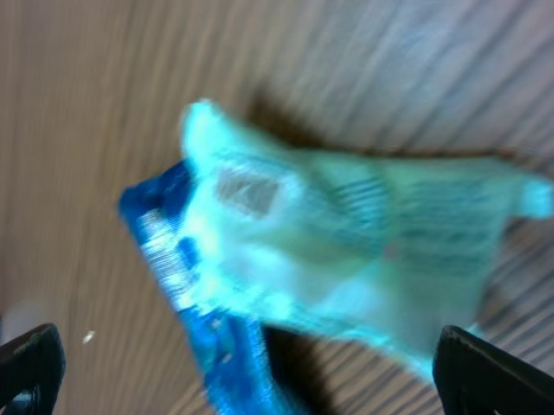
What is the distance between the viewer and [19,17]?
0.221 metres

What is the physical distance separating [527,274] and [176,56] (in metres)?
0.166

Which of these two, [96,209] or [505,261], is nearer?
[505,261]

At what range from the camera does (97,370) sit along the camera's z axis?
318mm

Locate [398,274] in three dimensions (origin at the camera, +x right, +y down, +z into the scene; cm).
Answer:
(3.9, 2.2, 12.9)

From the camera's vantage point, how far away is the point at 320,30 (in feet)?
0.463

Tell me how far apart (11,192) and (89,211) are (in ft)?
0.337

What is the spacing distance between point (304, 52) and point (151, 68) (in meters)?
0.082

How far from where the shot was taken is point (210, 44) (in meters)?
0.165

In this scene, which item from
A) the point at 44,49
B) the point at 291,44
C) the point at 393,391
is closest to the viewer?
the point at 291,44

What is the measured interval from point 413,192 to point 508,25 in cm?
5.5

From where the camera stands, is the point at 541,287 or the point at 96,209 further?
the point at 96,209

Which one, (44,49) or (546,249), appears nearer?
(546,249)

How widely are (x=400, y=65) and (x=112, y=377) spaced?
1.033ft

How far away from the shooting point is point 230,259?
0.448 feet

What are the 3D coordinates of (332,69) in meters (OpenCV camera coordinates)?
(0.020, -0.051, 0.144)

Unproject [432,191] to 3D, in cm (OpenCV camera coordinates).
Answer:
(5.0, -0.5, 12.9)

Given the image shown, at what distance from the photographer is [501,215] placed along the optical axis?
126mm

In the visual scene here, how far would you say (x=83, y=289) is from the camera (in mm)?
286

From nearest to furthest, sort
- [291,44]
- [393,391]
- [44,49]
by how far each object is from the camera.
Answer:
1. [291,44]
2. [393,391]
3. [44,49]

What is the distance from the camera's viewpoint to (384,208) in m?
0.132

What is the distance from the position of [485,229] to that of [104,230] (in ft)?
0.714

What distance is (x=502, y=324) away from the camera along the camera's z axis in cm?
14.6
